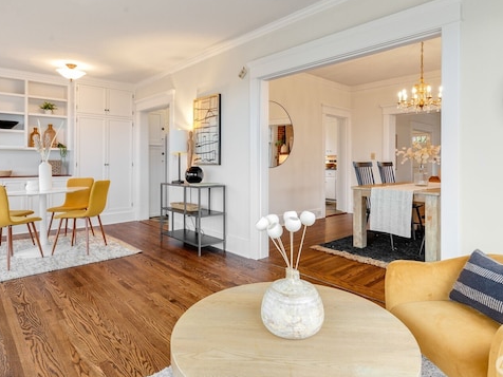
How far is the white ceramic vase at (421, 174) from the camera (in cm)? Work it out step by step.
Edge pixels: (420, 163), (420, 185)
Actual size ≈ 28.9 cm
Apparent size = 185 − 163 = 22 px
Focal length ≈ 330 px
Distance = focal length × actual size ÷ apparent size = 330 × 28.9 ÷ 22 = 433.5 cm
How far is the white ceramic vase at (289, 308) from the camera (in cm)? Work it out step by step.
Edge pixels: (292, 269), (292, 339)
Actual size ≈ 25.8 cm
Apparent size = 339 − 269 = 70 px
Distance = focal length × actual size ÷ apparent size = 330 × 25.8 ÷ 70 = 121.6 cm
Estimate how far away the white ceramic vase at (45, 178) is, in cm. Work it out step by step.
Edge pixels: (45, 160), (45, 191)
Actual size ≈ 37.3 cm
Apparent size = 191 − 160 = 31 px
Distance = focal length × actual size ÷ apparent size = 330 × 37.3 ÷ 31 = 397.1 cm
